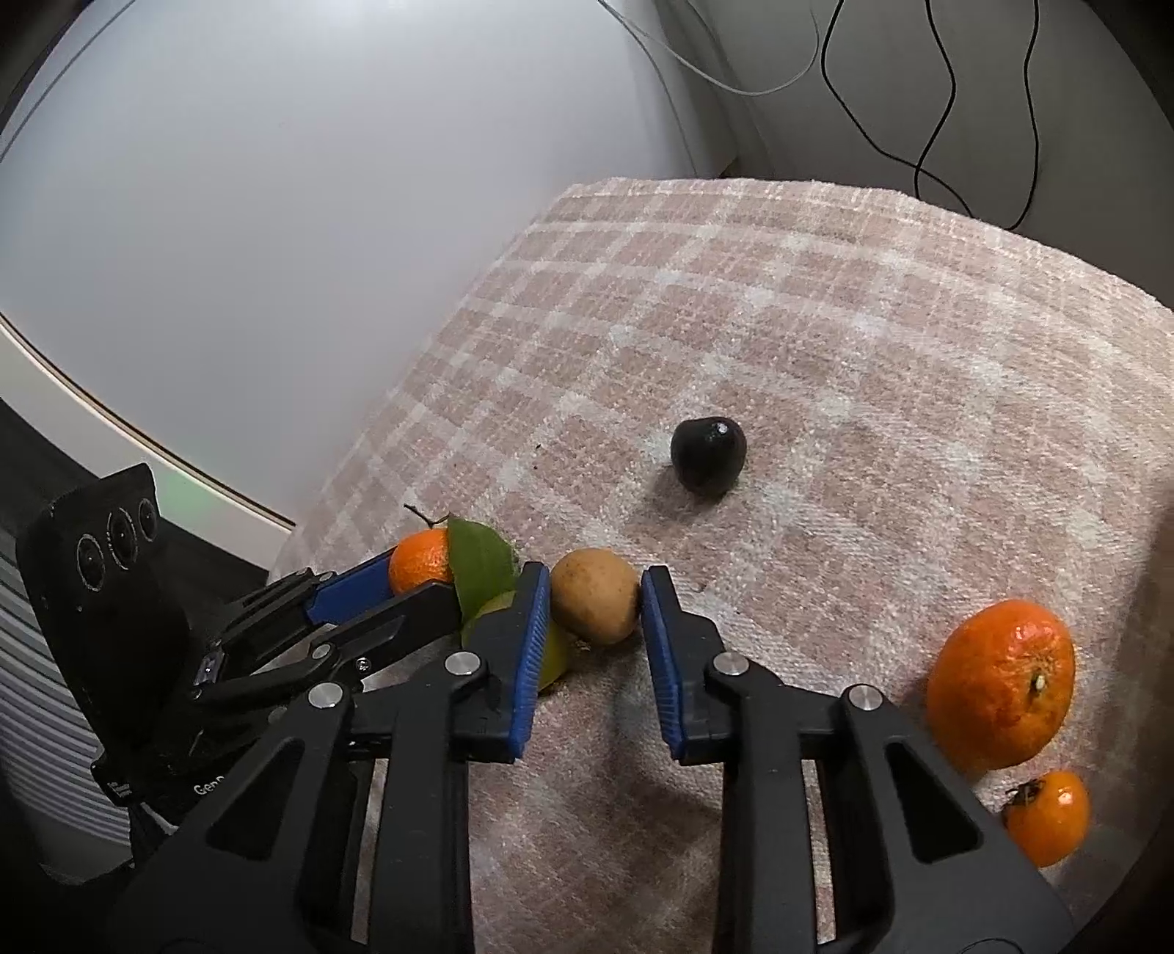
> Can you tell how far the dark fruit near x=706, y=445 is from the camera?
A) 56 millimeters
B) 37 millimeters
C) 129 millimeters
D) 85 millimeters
C) 129 millimeters
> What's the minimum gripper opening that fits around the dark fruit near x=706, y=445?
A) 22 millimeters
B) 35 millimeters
A) 22 millimeters
